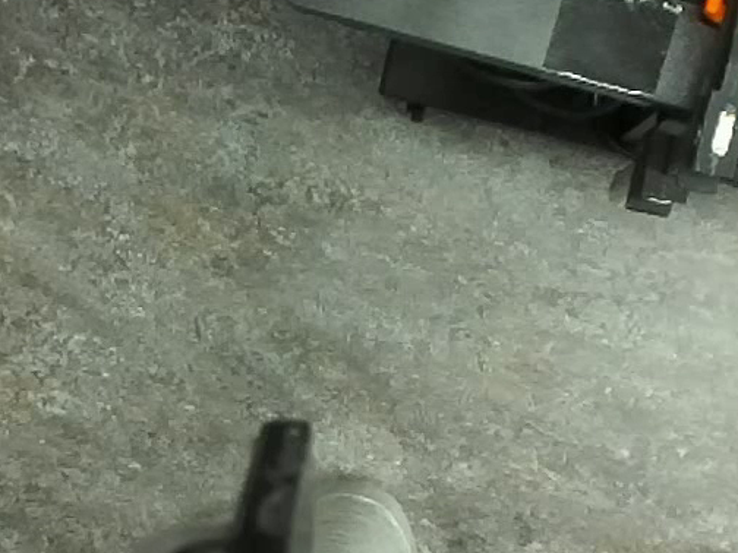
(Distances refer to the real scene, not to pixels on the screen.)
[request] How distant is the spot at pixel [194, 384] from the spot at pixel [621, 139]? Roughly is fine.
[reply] Around 0.6 m.
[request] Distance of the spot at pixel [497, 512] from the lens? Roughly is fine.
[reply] About 1.3 m.
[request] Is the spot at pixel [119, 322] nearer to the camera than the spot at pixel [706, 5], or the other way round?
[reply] The spot at pixel [706, 5], it seems.
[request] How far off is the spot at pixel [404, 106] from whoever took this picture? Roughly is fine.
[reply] It's roughly 1.3 m from the lens.
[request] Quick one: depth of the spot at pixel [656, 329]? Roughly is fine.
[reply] About 1.3 m.
